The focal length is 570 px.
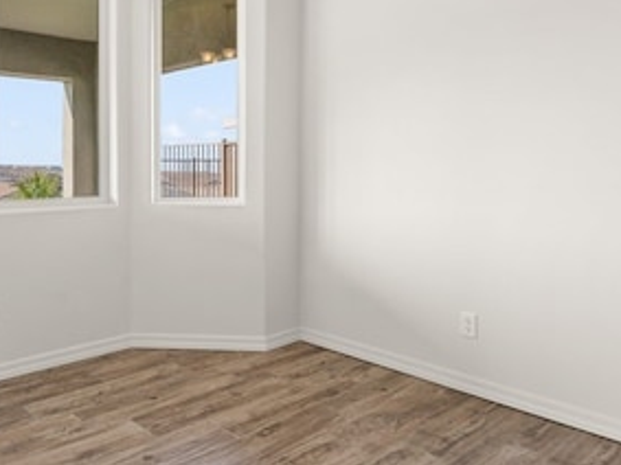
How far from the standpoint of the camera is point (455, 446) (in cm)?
274

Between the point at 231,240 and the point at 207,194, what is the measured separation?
36 centimetres

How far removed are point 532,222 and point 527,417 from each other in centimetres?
95

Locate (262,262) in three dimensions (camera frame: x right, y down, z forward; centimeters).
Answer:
(-34, 18, 377)

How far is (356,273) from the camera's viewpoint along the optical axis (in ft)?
12.4

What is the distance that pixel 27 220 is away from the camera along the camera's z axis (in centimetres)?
311

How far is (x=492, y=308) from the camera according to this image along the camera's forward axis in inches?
128

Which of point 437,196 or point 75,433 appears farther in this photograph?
point 437,196

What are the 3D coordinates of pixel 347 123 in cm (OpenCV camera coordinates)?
(21, -71, 373)

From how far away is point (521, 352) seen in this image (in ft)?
10.5

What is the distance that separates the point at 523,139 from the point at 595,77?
0.41m

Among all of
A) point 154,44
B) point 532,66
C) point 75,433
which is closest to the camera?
point 75,433

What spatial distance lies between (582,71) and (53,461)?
2914 mm

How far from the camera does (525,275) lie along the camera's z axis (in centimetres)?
314

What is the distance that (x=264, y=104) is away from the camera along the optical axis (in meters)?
3.71

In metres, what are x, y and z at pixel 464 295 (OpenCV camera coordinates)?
(0.79, 0.32, 3.35)

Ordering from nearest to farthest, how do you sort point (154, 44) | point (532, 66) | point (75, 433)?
point (75, 433), point (532, 66), point (154, 44)

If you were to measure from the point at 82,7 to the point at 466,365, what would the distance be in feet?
10.3

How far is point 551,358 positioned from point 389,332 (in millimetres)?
886

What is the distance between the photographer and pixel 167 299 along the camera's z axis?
3747 mm

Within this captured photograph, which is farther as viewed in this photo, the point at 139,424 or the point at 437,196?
the point at 437,196

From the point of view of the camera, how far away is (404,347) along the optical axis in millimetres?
3616

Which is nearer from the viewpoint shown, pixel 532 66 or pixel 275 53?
pixel 532 66
